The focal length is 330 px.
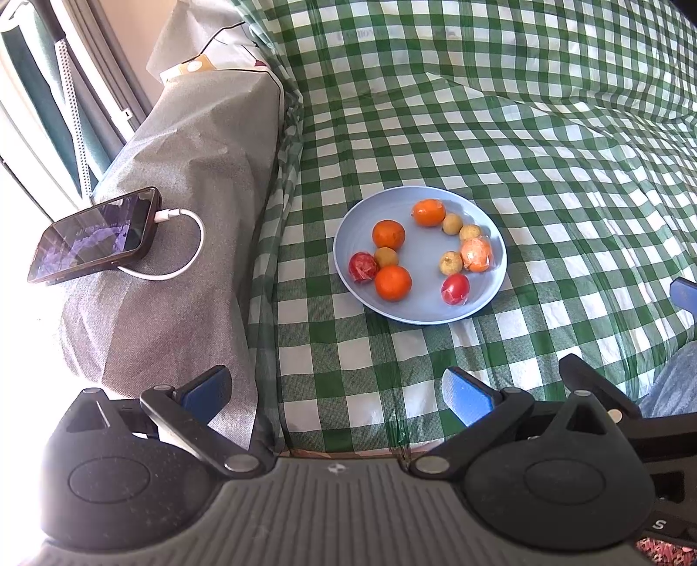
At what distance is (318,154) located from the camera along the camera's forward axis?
1.649ft

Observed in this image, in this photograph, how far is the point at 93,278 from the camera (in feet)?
0.697

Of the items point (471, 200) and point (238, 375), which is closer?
point (238, 375)

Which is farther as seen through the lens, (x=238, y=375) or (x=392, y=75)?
(x=392, y=75)

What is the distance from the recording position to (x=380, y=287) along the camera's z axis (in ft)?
1.086

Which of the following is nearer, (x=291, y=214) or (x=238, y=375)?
(x=238, y=375)

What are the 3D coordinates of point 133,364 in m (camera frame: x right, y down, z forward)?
(-0.149, 0.054, 0.195)

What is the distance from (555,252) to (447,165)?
21.2 cm

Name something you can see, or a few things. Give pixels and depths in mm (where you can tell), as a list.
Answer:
- blue-clad leg [675, 383]
- light blue plate [417, 311]: 329 mm
- white charging cable [202, 236]
- phone [93, 235]: 223 mm

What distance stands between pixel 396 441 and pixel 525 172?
43.5 centimetres

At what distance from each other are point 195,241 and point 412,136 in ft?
1.367

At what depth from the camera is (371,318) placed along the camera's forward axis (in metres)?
0.337

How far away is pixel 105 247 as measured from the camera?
0.709 feet

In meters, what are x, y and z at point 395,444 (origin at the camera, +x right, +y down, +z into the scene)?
(0.052, 0.144, 0.274)

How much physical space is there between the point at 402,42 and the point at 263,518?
702 mm

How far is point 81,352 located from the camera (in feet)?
0.597

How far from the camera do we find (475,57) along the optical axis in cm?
49.6

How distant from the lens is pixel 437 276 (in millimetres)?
350
